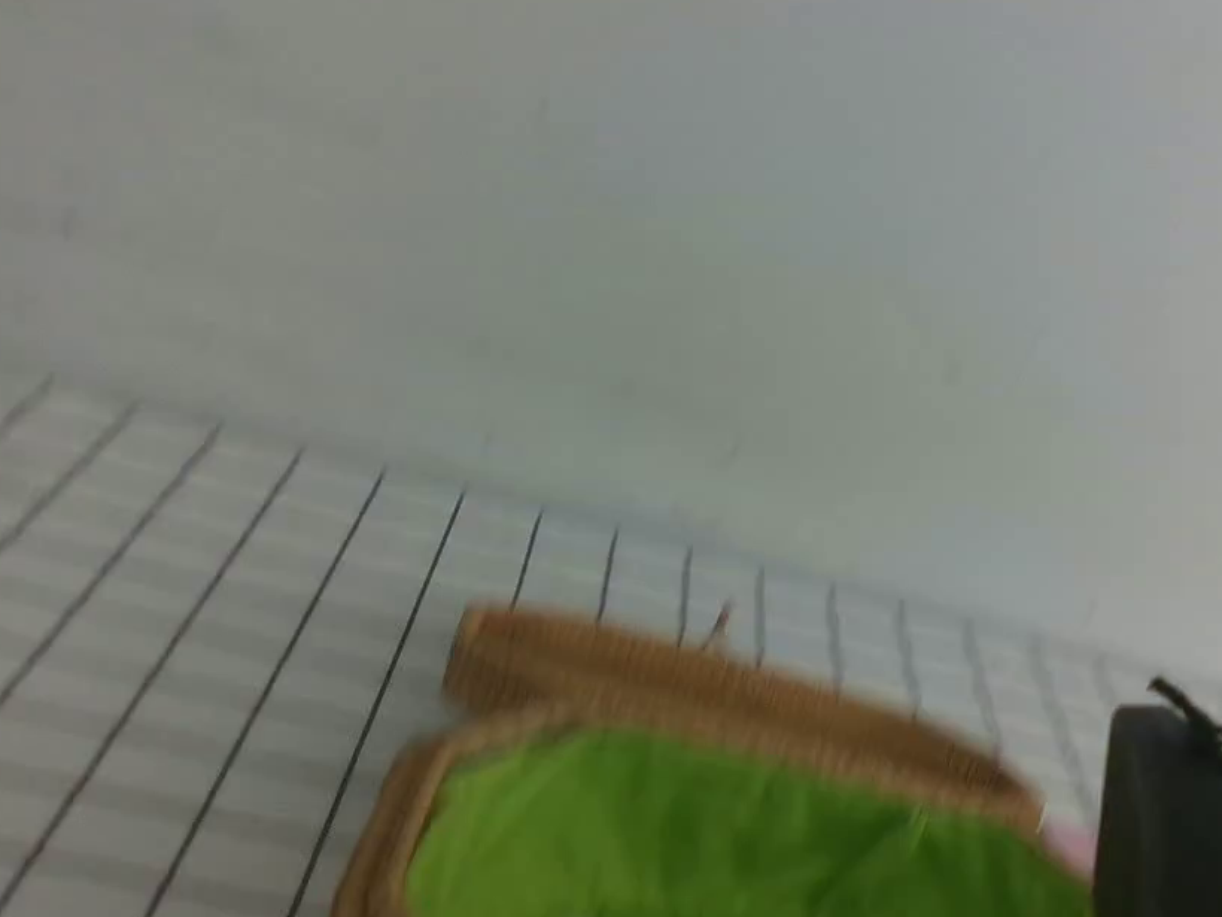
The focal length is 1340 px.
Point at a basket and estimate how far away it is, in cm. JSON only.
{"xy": [532, 655], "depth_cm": 58.9}
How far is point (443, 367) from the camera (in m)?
0.76
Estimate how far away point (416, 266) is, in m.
0.73
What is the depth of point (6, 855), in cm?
45.3
